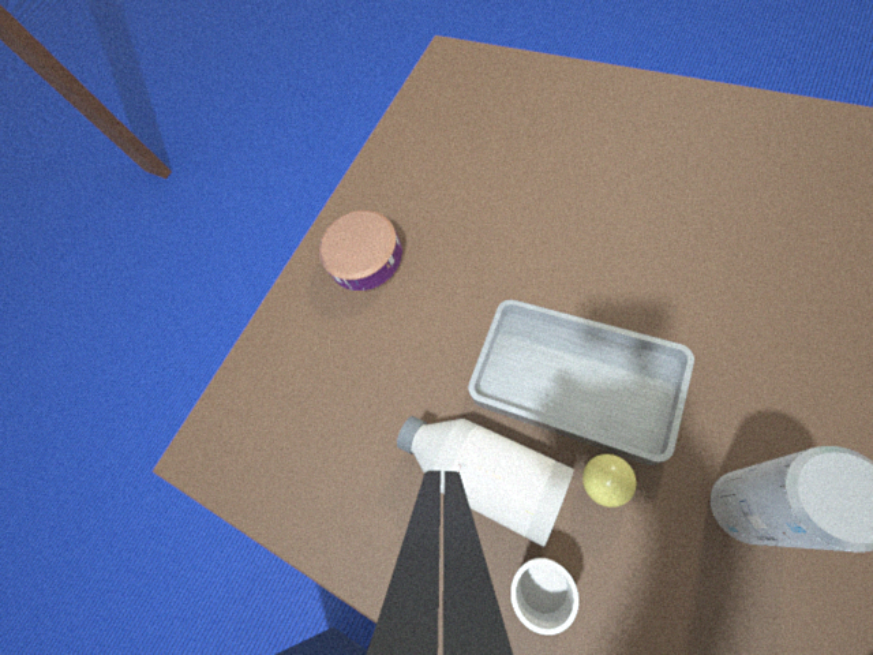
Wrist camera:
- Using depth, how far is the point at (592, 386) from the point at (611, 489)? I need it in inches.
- ~4 inches.
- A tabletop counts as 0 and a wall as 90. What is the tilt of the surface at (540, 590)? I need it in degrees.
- ~0 deg.
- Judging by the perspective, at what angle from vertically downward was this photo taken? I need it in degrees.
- ~25 deg.
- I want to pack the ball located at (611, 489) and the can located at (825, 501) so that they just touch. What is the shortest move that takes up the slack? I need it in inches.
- ~2 inches.
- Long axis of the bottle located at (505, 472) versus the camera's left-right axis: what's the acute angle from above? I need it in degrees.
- ~27 deg.
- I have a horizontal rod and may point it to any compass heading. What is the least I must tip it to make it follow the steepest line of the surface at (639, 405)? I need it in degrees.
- ~0 deg.
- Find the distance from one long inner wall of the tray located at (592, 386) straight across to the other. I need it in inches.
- ~4 inches.
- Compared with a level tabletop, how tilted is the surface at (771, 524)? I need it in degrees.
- ~90 deg.
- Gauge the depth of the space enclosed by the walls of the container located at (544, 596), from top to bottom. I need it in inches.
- ~2 inches.
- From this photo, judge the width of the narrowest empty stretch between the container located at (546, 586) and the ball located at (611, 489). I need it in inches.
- ~2 inches.
